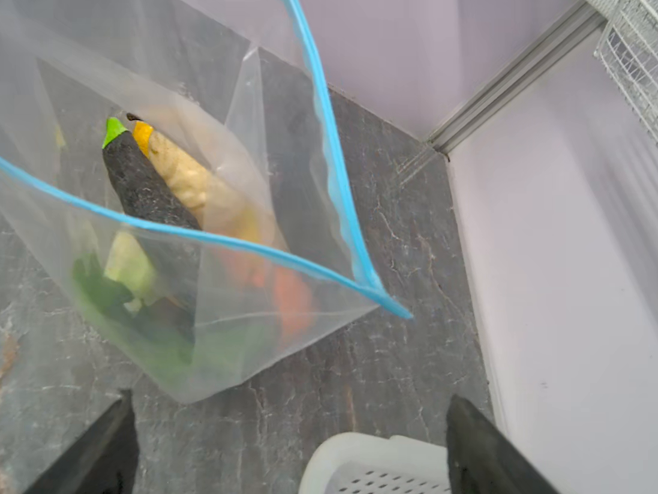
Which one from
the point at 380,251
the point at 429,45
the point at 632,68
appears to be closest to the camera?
the point at 632,68

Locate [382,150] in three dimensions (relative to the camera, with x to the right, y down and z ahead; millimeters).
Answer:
(78, -136, 599)

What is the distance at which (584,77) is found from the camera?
56.5 cm

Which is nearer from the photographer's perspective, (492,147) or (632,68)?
(632,68)

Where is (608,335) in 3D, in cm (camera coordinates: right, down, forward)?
(28.1, 8.0, 45.8)

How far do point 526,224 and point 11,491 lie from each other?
0.576 meters

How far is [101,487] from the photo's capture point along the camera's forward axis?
3.16 inches

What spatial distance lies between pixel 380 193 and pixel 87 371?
15.34 inches

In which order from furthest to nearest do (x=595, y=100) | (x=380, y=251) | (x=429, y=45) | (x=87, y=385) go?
(x=429, y=45), (x=595, y=100), (x=380, y=251), (x=87, y=385)

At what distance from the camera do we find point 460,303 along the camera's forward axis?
54.3 centimetres

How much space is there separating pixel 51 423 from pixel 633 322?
1.667 feet

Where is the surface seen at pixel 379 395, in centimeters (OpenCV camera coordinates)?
(4.5, 12.7, 40.8)

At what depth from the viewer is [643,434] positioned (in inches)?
16.26

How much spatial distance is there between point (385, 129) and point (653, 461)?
1.480 ft

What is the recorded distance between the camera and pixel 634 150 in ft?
1.602

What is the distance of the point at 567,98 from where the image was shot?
1.887ft

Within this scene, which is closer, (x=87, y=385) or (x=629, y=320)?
(x=87, y=385)

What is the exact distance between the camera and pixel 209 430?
305 mm

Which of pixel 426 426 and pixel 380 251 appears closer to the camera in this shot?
pixel 426 426

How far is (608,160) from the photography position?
1.669 feet

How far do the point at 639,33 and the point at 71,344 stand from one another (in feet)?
1.578

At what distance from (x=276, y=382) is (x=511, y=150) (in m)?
0.483

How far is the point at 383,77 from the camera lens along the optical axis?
65.9cm
